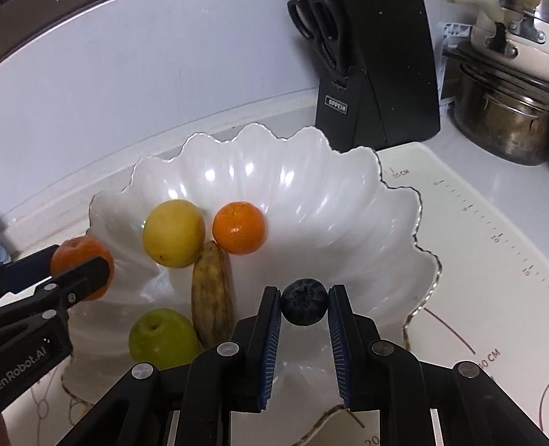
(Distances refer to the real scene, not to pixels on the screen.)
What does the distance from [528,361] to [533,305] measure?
56 millimetres

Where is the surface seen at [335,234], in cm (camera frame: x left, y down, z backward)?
(-5.2, 1.0, -24.1)

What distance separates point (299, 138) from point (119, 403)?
255 mm

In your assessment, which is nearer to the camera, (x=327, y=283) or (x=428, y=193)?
(x=327, y=283)

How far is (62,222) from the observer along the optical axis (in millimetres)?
326

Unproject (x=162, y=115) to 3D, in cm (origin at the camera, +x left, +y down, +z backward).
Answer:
(14.2, -13.1, -32.0)

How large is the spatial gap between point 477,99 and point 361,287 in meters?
0.334

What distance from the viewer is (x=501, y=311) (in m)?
0.173

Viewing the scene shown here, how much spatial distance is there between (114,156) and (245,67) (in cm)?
20.1

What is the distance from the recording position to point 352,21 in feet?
0.673

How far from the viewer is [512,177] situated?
0.933 ft

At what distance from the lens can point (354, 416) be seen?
0.150 m

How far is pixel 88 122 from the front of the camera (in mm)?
281

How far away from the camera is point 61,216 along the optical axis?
0.322 metres

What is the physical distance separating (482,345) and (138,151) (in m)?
0.415

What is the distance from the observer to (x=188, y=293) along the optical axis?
9.04 inches

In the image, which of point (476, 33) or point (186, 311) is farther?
point (476, 33)

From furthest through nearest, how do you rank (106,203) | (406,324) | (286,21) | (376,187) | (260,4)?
(286,21) → (260,4) → (106,203) → (376,187) → (406,324)

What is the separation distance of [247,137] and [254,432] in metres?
0.254

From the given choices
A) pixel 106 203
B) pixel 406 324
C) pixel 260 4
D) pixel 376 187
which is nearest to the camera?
pixel 406 324

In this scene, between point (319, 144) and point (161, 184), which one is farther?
point (161, 184)

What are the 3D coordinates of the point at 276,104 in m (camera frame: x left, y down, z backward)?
(-0.001, -0.160, -0.364)

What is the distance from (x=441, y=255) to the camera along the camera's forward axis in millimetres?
224
